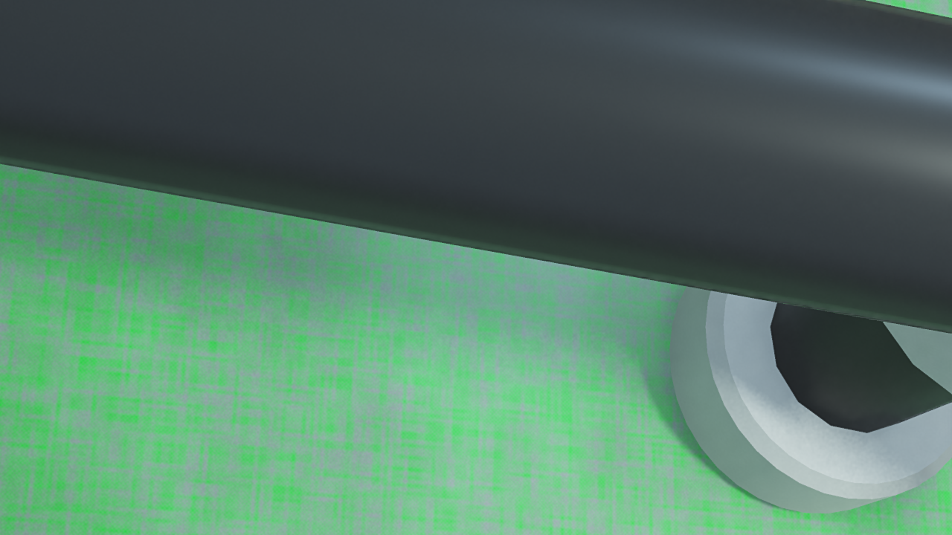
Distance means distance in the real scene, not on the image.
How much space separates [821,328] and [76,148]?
0.844 ft

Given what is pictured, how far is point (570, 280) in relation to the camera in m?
0.498

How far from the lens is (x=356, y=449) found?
461mm

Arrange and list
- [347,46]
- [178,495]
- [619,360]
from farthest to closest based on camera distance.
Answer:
[619,360] > [178,495] > [347,46]

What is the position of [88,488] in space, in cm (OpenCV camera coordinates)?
(-10.8, 6.2, 43.5)

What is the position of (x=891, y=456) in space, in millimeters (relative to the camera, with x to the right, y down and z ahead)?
(125, 57, 472)

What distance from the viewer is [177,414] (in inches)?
17.65

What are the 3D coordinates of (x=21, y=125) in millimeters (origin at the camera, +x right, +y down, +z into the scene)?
(-71, -22, 244)

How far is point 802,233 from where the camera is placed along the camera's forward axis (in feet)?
0.837

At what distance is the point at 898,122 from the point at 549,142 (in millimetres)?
57

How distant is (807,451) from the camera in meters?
0.465

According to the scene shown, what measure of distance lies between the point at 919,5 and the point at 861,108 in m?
0.346

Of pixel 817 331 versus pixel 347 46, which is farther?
pixel 817 331

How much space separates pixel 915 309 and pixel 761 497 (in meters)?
0.229

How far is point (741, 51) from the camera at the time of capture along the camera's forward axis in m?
0.250

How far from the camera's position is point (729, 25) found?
0.824 ft

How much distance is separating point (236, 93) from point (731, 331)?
0.852 ft

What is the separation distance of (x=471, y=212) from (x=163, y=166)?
50mm

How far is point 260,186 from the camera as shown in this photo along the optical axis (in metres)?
0.253

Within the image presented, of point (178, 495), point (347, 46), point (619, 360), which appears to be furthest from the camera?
point (619, 360)

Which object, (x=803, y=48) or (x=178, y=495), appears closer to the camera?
(x=803, y=48)

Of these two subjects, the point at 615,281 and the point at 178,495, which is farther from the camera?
the point at 615,281

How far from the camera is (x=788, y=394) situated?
0.468 metres
